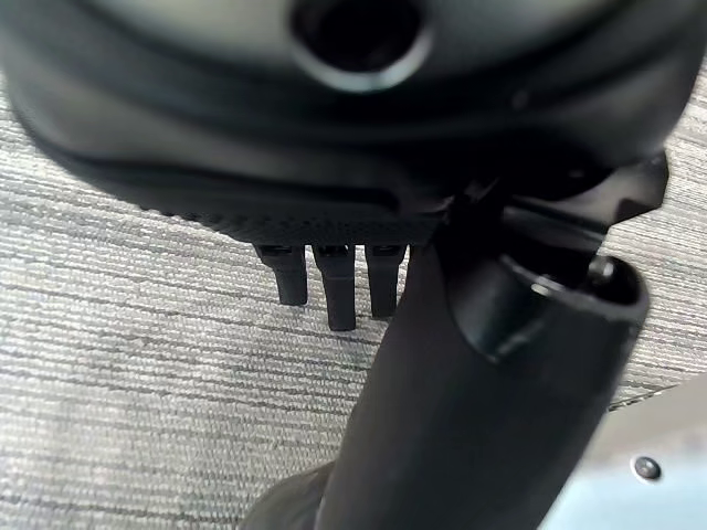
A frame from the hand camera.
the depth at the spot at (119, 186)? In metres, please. roughly 0.057 metres
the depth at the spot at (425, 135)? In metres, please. roughly 0.049 metres
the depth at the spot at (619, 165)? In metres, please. roughly 0.057 metres
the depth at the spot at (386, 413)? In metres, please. roughly 0.066 metres
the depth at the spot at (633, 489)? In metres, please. roughly 0.107 metres
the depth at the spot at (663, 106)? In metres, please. roughly 0.049 metres
